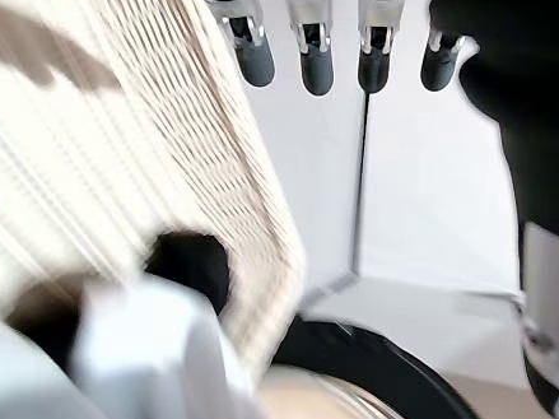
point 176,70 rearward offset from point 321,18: 14 centimetres
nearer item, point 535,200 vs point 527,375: point 535,200
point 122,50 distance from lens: 26 centimetres
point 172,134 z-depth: 29 centimetres
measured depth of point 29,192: 25 centimetres
